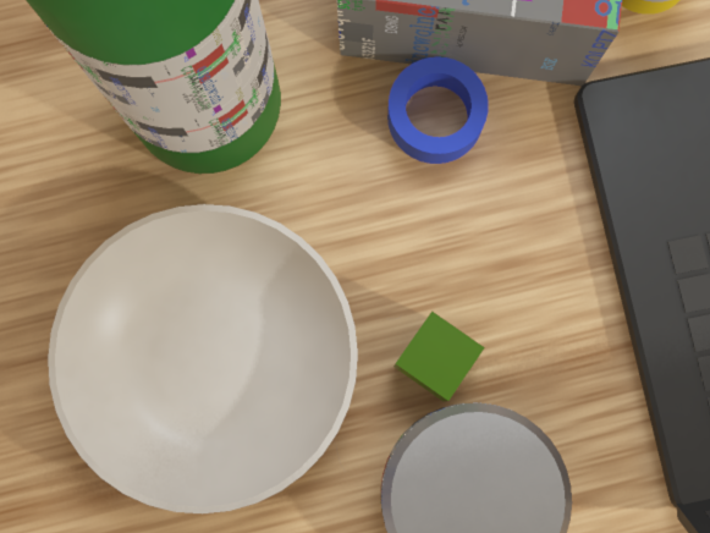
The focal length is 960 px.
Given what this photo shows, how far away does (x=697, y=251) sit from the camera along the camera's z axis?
0.458m

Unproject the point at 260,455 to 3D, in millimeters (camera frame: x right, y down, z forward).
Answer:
(-44, 88, 446)

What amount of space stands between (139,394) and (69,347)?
0.041m

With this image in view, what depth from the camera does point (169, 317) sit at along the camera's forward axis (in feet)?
1.524

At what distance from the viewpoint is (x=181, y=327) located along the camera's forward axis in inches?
18.26

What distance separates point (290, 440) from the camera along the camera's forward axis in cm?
44.4

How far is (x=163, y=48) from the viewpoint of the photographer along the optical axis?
1.056ft

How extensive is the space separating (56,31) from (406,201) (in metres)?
0.205

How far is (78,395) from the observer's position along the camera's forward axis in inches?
17.36

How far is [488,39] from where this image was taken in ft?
1.453

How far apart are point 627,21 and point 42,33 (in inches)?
11.68

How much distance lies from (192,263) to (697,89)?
0.261 meters

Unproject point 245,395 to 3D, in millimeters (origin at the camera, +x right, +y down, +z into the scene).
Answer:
(-53, 62, 459)

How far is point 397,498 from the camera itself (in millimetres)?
420

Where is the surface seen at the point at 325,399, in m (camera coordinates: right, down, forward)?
(-0.014, 0.061, 0.443)

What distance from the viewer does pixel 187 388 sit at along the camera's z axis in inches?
18.08
